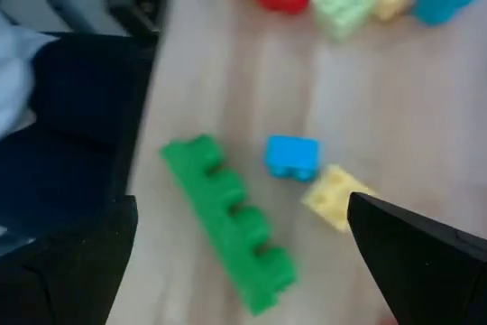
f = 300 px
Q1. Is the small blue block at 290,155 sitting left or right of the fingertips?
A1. Right.

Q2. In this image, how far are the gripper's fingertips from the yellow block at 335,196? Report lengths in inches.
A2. ~3.8 in.

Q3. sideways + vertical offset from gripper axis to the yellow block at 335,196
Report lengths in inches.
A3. 2.4 in to the right, 1.2 in down.

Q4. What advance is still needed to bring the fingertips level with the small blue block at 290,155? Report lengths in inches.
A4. ~3.2 in.

